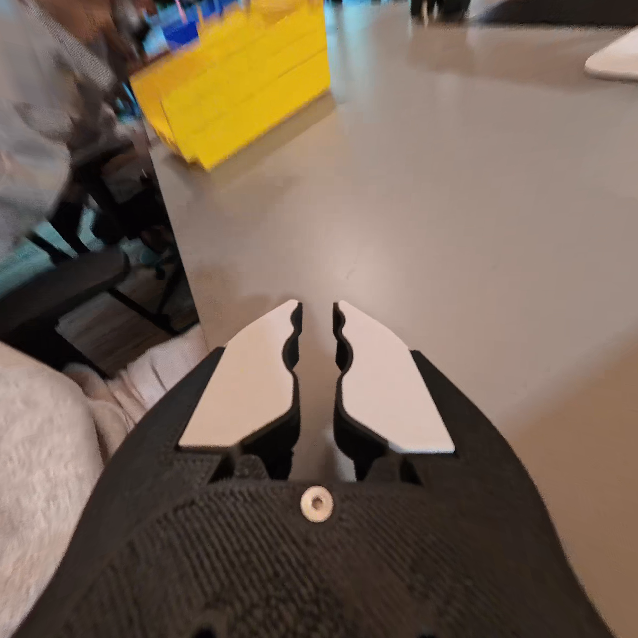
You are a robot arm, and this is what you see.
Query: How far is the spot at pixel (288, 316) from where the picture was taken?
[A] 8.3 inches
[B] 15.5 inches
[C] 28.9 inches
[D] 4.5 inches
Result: D
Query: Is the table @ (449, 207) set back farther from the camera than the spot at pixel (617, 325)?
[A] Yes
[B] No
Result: A
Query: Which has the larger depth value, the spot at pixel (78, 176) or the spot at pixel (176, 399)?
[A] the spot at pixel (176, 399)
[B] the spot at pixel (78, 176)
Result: B
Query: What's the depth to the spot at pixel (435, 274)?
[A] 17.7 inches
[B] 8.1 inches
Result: B
